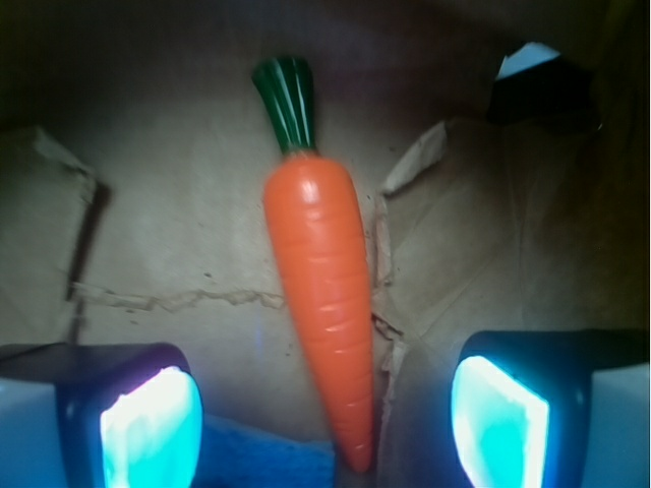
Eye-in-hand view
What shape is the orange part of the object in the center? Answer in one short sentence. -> It is long and tapers to a narrow, rounded tip.
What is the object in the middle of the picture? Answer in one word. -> Carrot
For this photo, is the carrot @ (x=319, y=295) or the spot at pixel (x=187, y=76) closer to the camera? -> The carrot @ (x=319, y=295), I think.
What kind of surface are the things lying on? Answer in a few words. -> Torn brown cardboard
